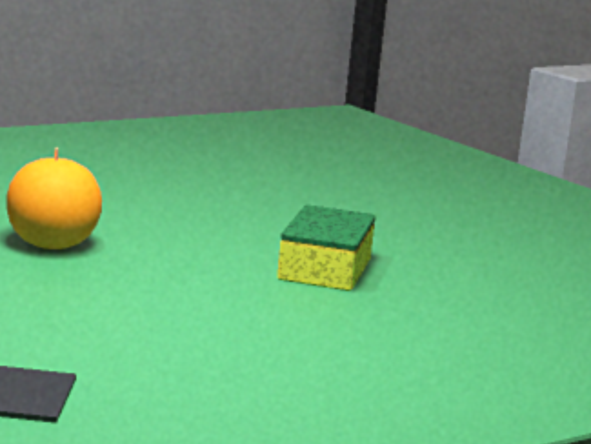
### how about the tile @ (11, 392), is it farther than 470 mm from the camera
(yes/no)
Yes

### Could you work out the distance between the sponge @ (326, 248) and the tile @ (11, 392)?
330 mm

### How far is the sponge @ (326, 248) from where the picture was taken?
1115 mm

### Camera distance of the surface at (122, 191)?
1333 mm

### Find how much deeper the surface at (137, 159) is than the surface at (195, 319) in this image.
428 mm

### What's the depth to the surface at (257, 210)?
1316 mm

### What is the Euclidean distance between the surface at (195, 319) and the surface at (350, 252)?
149 mm

